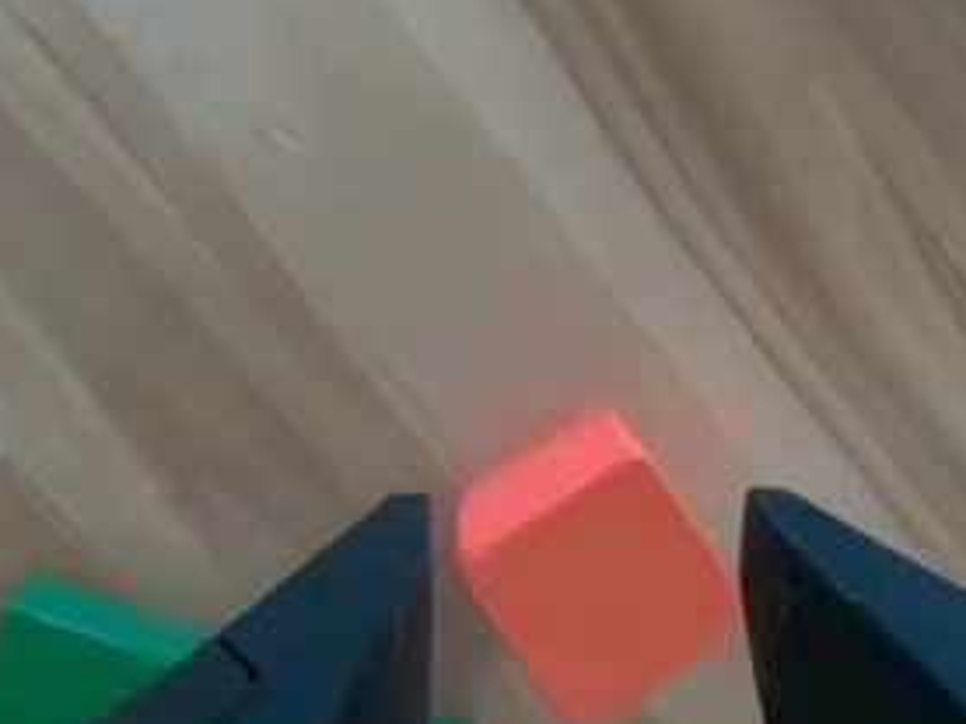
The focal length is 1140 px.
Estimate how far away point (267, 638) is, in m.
0.074
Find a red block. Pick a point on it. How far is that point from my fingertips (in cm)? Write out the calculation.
Where the fingertips would meet: at (606, 535), depth ≈ 10.9 cm
Red block: at (586, 554), depth ≈ 15.0 cm
Forward = object depth - fingertip depth = 15.0 - 10.9 = 4.1 cm
Right of the fingertips ≈ 0.1 cm
Down from the fingertips ≈ 0.9 cm
Straight-line distance = sqrt(forward^2 + right^2 + down^2) = sqrt(4.1^2 + 0.1^2 + 0.9^2) = 4.2 cm
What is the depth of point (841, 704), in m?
0.082
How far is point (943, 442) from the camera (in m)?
0.185
